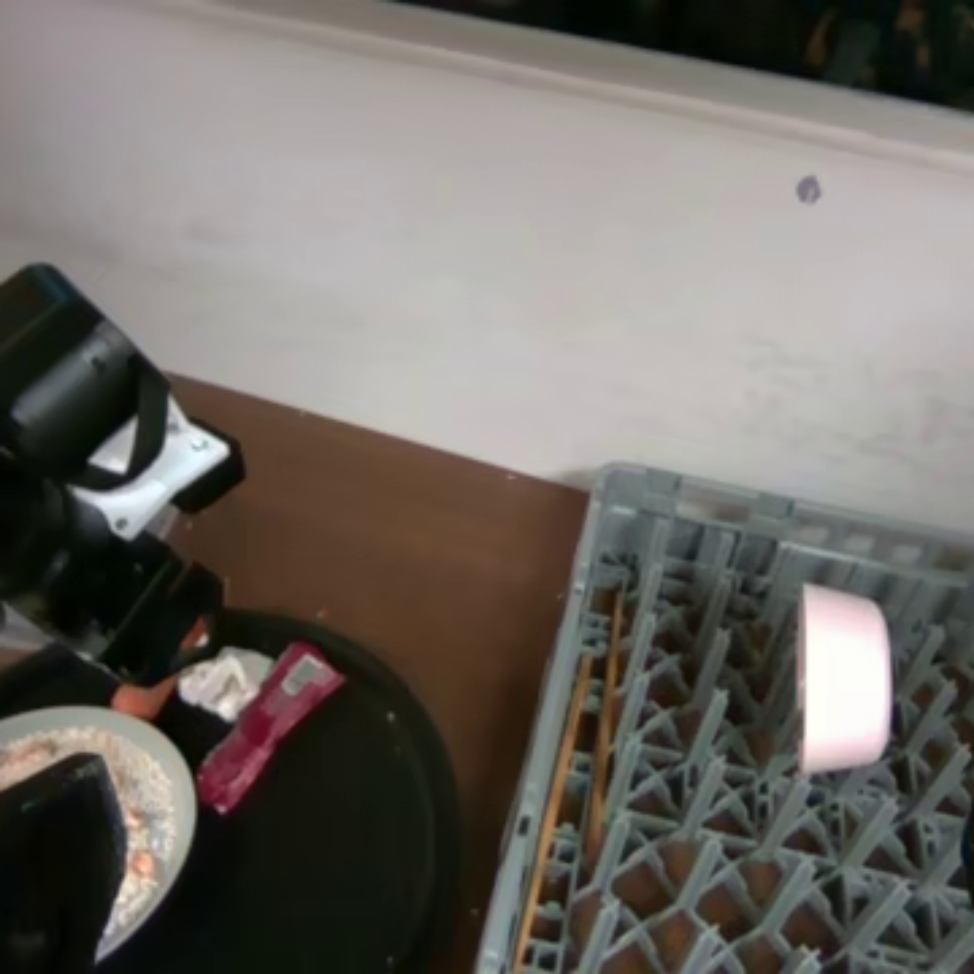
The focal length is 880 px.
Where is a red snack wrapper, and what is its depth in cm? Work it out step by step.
Position in the image: (301, 685)
Opposite edges: (201, 796), (320, 659)
Size in the image = sqrt((320 - 201)^2 + (796 - 659)^2) = 181 px
True size ≈ 12.3 cm
Depth = focal length * true size / size in the image = 880 * 12.3 / 181 = 59.8 cm
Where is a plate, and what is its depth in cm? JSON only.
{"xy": [55, 718], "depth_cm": 58.5}
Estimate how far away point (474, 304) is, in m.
0.788
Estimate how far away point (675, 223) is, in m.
0.689
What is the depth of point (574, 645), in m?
0.642
